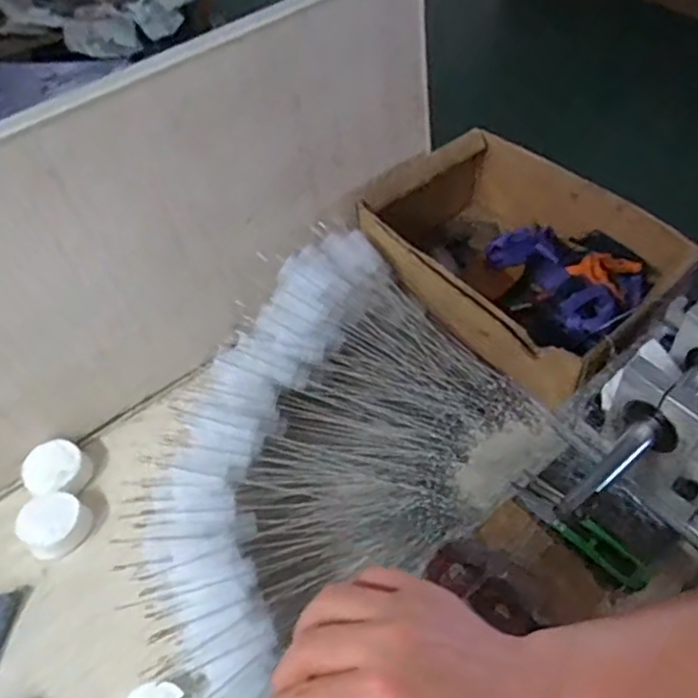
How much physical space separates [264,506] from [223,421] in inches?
2.86

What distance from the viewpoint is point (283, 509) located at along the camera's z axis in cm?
50.2

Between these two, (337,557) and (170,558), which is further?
(337,557)

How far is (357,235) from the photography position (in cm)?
63.1

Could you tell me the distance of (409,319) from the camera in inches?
24.44

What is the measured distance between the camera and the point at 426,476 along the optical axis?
55.4 centimetres

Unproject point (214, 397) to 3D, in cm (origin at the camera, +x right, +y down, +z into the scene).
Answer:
(-10.4, 3.8, 53.3)

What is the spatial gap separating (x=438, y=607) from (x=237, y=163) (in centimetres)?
40.7

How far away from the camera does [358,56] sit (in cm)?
59.9

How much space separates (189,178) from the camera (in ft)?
1.804

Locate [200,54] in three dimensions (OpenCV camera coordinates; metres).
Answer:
(-0.105, -0.210, 0.503)

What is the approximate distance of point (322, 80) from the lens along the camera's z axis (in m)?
0.585

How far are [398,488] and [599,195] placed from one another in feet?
1.169

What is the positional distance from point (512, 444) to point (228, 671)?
297mm

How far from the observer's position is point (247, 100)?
0.553 meters

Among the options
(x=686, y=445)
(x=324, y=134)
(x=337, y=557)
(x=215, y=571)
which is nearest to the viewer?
(x=686, y=445)

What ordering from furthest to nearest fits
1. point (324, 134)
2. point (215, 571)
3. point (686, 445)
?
1. point (324, 134)
2. point (215, 571)
3. point (686, 445)

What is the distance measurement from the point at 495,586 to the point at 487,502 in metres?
0.116

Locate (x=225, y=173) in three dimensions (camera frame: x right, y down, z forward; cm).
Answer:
(-10.1, -14.4, 57.2)

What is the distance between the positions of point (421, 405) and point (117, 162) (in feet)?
0.990

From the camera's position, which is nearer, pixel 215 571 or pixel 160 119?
pixel 215 571

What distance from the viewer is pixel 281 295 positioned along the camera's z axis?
1.895 ft

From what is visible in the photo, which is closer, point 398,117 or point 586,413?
point 586,413
